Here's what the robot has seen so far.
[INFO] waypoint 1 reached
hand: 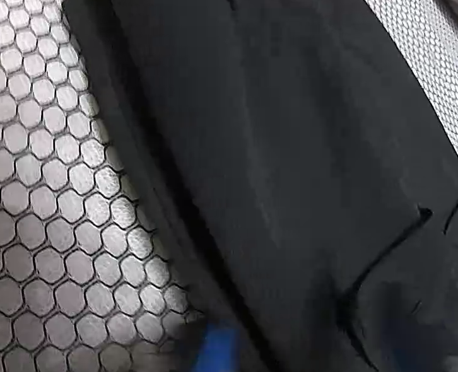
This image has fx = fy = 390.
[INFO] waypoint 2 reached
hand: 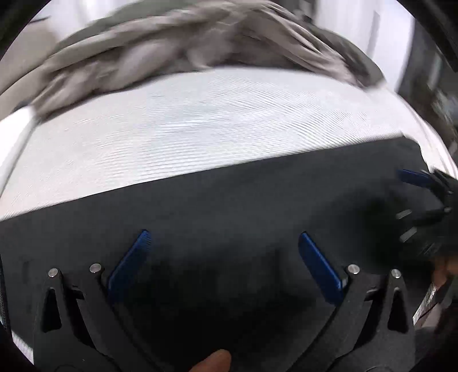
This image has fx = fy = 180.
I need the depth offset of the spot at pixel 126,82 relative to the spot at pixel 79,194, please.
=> 7.3 inches
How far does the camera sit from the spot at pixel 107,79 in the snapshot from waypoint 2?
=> 15.3 inches
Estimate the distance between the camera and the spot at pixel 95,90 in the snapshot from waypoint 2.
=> 15.8 inches
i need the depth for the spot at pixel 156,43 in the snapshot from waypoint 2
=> 14.4 inches
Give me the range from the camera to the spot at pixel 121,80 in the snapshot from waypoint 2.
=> 16.1 inches
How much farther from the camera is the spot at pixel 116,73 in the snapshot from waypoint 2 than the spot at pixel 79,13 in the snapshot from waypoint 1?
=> 9.3 inches
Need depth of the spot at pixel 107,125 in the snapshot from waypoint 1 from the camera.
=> 5.6 inches
